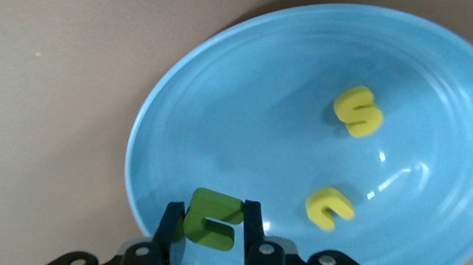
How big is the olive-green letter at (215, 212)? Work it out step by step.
True span ≈ 2.3 cm
Edges: (204, 245), (222, 193)
Span in pixels = √((222 - 204)² + (245 - 193)²) = 55 px
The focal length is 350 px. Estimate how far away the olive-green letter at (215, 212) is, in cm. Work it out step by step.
Depth = focal length · true span / span in pixels = 350 · 2.3 / 55 = 14.6 cm
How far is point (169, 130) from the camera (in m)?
0.180
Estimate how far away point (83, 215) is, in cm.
22.8
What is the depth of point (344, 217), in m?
0.201
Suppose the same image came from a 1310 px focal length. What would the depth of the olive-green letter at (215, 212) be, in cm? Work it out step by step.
Depth = focal length · true span / span in pixels = 1310 · 2.3 / 55 = 54.8 cm
